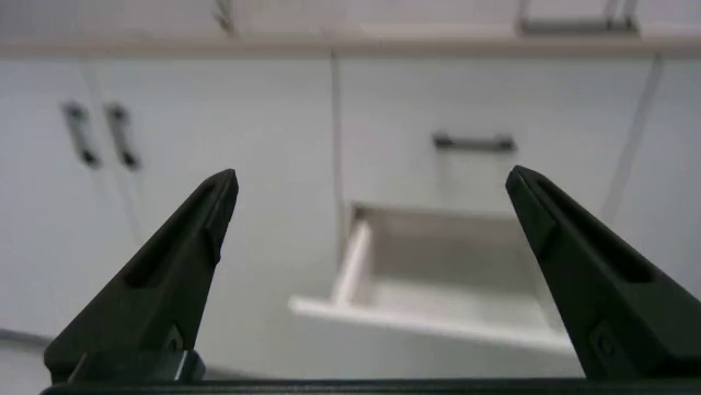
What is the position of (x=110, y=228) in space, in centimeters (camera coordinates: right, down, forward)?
(-43.1, 4.4, 64.6)

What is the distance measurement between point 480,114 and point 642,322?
430mm

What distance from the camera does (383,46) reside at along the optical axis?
435mm

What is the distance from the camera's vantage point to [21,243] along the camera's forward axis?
702 millimetres

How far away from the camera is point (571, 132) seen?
452 mm

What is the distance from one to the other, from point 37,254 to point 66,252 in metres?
0.070

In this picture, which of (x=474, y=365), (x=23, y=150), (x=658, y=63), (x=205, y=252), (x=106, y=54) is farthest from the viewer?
(x=23, y=150)

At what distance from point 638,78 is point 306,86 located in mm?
401

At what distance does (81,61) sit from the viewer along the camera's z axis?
1.732 ft

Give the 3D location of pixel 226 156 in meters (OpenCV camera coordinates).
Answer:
(-0.187, -0.073, 0.547)

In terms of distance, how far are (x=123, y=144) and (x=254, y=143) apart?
8.78 inches

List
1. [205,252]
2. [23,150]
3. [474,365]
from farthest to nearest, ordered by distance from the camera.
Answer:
[23,150], [474,365], [205,252]

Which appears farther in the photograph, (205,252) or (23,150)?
(23,150)

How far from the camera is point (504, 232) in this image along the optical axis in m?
0.721

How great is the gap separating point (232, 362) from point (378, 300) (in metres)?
0.349

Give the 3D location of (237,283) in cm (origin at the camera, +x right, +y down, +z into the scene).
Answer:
(-20.0, 14.2, 64.2)

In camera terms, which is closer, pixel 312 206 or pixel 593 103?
pixel 593 103

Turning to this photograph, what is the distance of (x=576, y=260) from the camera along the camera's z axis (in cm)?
9.4

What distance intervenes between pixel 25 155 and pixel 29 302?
0.353m

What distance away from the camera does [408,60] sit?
17.72 inches

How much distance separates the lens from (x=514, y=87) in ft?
1.452

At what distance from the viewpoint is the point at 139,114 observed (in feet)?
1.792

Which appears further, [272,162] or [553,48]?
[272,162]
